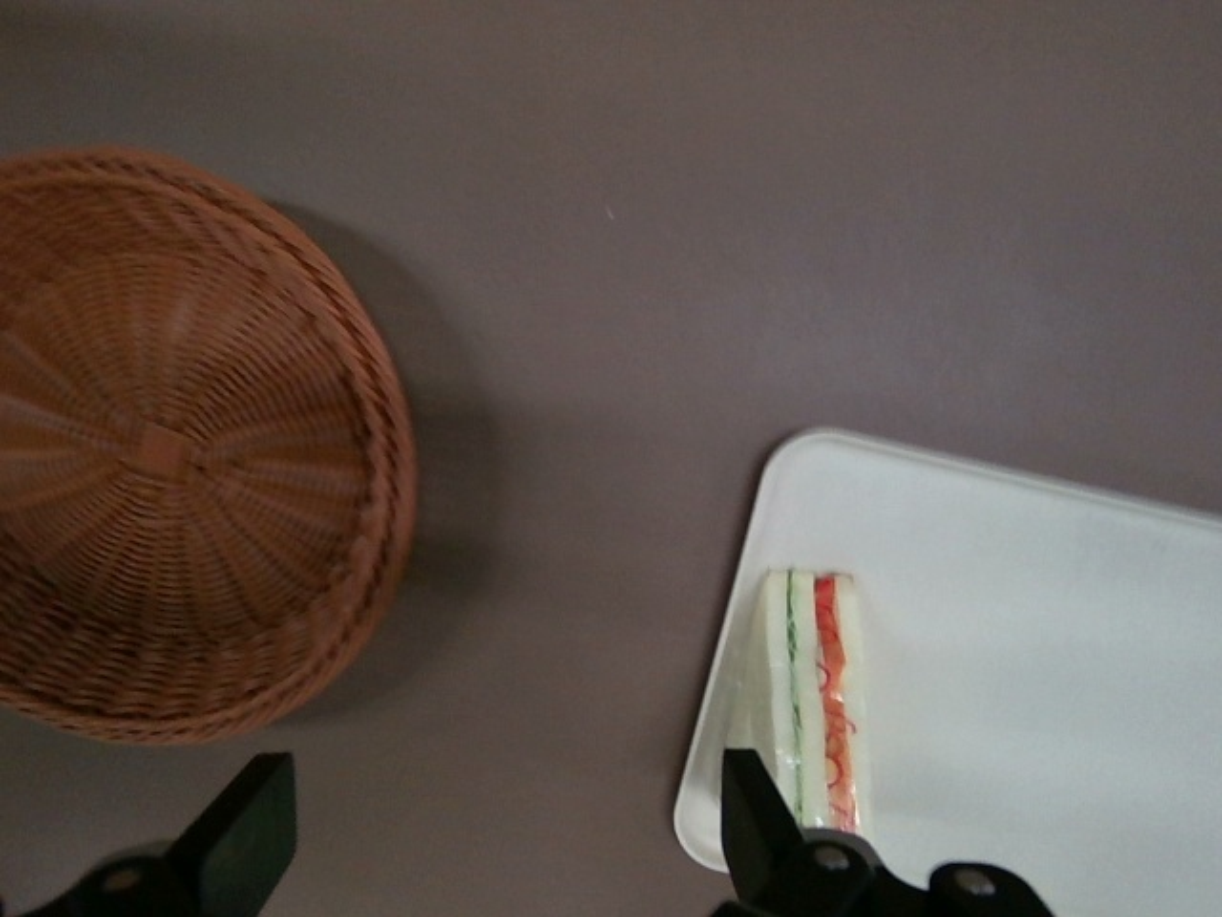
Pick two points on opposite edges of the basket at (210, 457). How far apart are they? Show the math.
Physical size ≈ 28.0 cm
Opposite edges: (208, 174), (208, 740)
Apparent size = 740 - 174 = 566 px
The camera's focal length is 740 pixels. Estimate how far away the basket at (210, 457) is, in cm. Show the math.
Depth = focal length × physical size / apparent size = 740 × 28.0 / 566 = 36.6 cm
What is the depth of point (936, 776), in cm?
43.0
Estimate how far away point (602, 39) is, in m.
0.38
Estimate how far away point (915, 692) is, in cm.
42.2
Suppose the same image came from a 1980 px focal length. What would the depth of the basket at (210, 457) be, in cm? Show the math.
Depth = focal length × physical size / apparent size = 1980 × 28.0 / 566 = 98.0 cm
